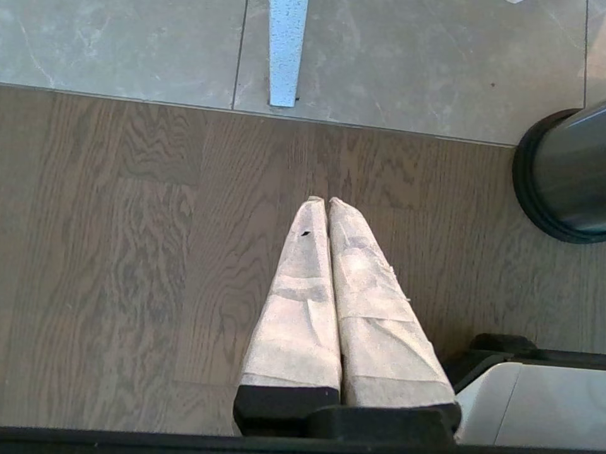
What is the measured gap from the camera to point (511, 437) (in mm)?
418

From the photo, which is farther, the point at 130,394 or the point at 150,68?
the point at 150,68

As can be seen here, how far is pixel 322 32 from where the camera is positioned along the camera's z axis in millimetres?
727

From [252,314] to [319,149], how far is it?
0.296 metres

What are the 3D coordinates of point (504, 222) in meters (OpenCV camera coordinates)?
(0.343, -0.008, 0.713)

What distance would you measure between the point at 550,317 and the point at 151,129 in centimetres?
73.9

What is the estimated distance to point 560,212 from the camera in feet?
2.197

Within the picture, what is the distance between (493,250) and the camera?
2.314 feet

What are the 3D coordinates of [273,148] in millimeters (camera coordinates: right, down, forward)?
(-51, -132, 693)

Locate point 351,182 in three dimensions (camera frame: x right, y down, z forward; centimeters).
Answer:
(8.0, -7.5, 69.8)

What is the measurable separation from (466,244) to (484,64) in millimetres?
327

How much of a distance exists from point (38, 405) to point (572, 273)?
89.6 cm

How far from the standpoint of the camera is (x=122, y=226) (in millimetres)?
652

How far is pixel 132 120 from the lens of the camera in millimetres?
676

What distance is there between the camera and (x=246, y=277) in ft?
2.167

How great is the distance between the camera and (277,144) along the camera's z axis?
69.5 centimetres

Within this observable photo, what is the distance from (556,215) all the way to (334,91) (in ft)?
1.381

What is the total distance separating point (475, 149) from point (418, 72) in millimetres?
168

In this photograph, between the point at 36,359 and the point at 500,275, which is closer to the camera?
the point at 36,359

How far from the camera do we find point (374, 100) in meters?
0.719

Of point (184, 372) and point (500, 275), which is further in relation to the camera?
point (500, 275)
